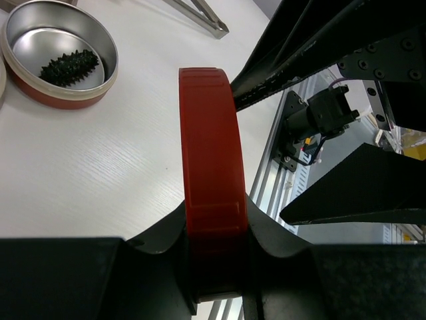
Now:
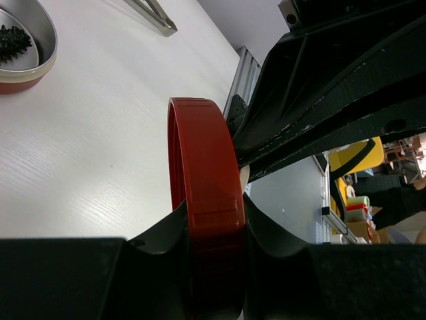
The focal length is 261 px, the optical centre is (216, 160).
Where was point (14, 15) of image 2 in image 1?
[85, 39]
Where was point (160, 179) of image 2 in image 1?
hidden
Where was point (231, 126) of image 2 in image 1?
[286, 124]
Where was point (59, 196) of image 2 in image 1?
[122, 196]
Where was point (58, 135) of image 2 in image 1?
[120, 142]
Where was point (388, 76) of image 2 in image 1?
moved
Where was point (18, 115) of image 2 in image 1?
[89, 126]
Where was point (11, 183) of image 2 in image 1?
[84, 185]
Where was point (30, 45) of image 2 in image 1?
[98, 63]
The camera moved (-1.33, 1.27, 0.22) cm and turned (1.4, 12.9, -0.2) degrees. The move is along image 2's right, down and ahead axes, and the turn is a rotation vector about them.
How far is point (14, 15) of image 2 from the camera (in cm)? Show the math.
In image 1: (85, 39)
Lens distortion: small
With the camera's turn undone = (85, 39) rotated by (-1.4, -12.9, 0.2) degrees = (3, 28)
Shift in y = 28 - 15 = 13 px
Pixels from centre = 28 - 160 = -132 px
Depth = (focal length × move down - pixels from centre × move ahead) / shift = (261 × 1.27 - (-132) × 0.22) / 13 = (331.47 - (-29.04)) / 13 = 360.51 / 13 = 27.7 cm
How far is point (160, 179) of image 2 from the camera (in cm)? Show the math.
In image 1: hidden, so can't triangulate
Depth ≈ 40.6 cm
